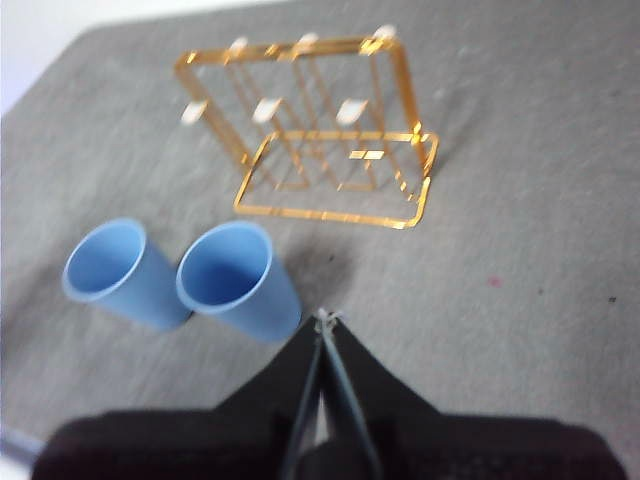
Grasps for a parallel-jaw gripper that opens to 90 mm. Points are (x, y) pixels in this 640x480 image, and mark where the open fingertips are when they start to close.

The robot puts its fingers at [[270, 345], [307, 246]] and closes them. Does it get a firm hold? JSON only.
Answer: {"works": false, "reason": "slips"}

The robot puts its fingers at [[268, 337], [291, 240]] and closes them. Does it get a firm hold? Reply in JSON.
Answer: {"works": false, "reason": "slips"}

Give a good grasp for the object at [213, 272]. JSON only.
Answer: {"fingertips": [[229, 335], [280, 242]]}

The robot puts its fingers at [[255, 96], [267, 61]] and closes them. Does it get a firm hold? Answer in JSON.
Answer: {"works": true}

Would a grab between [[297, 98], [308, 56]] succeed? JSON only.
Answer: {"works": true}

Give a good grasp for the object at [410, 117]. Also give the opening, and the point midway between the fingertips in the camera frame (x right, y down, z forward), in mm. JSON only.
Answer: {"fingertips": [[278, 91], [288, 67]], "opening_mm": 32, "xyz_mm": [-41, -145, 410]}

